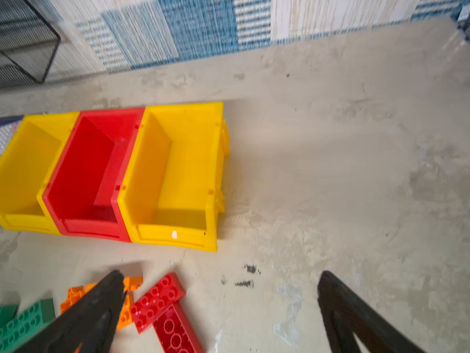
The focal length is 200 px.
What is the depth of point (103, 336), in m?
0.081
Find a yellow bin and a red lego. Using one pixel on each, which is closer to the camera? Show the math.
Yellow bin: pixel (170, 196), depth ≈ 31.3 cm
Red lego: pixel (164, 294), depth ≈ 25.0 cm
Comparison: 25.0 < 31.3
Answer: red lego
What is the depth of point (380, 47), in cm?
35.2
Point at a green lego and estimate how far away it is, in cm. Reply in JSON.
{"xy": [19, 330], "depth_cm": 26.6}
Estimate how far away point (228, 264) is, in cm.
26.4
